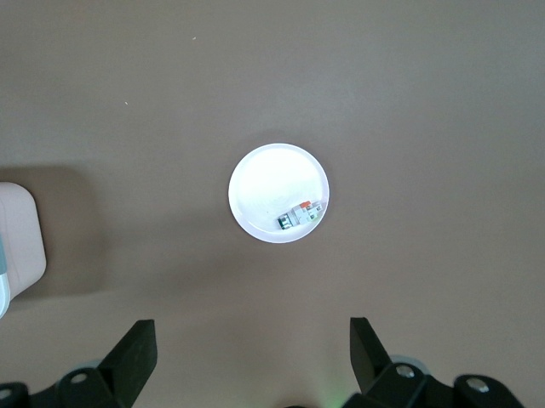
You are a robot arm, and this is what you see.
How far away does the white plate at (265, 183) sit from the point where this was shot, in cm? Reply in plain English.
The camera is separated from the white plate at (265, 183) by 61.4 cm.

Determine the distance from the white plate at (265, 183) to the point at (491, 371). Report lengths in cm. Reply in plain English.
distance from the white plate at (265, 183) to the point at (491, 371) is roughly 62.6 cm

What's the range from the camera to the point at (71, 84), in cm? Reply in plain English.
From the viewpoint of this photo, the point at (71, 84) is 58.4 cm away.

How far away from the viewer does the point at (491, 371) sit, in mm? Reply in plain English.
The estimated depth of the point at (491, 371) from the camera is 693 mm.

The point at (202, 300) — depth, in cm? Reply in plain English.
Measured from the camera, the point at (202, 300) is 65.3 cm away.

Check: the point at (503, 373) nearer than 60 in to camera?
Yes

